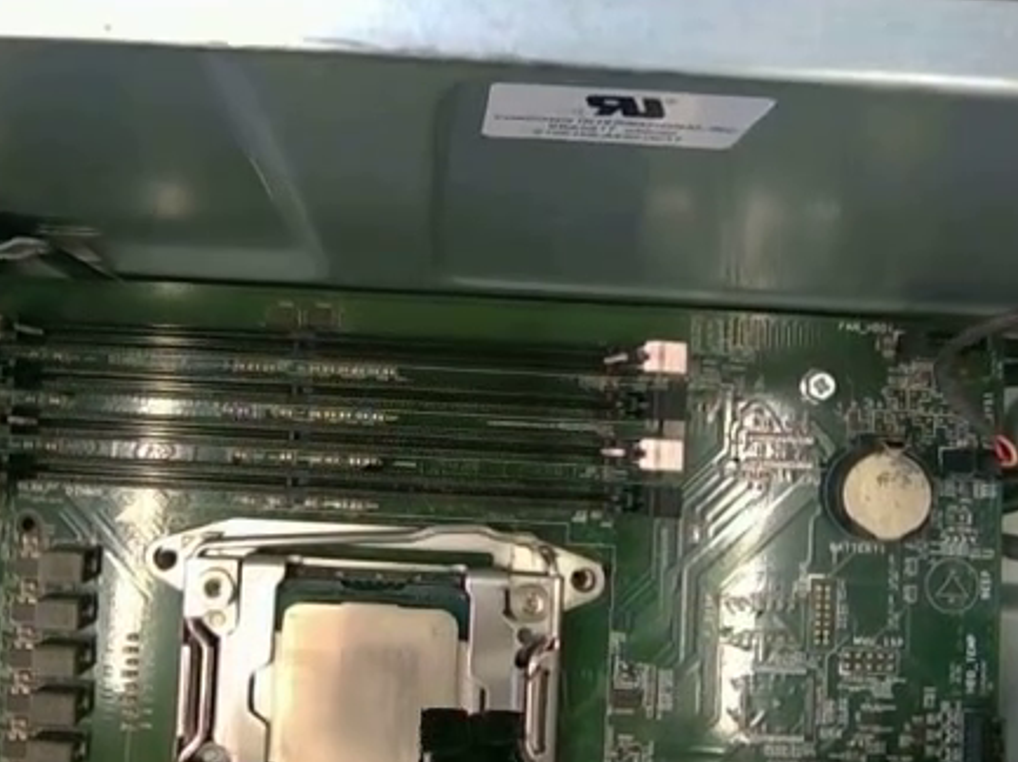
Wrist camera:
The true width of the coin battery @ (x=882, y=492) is 2 cm.
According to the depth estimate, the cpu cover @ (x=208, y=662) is 20 cm from the camera.
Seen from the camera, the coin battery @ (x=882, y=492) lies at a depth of 21 cm.
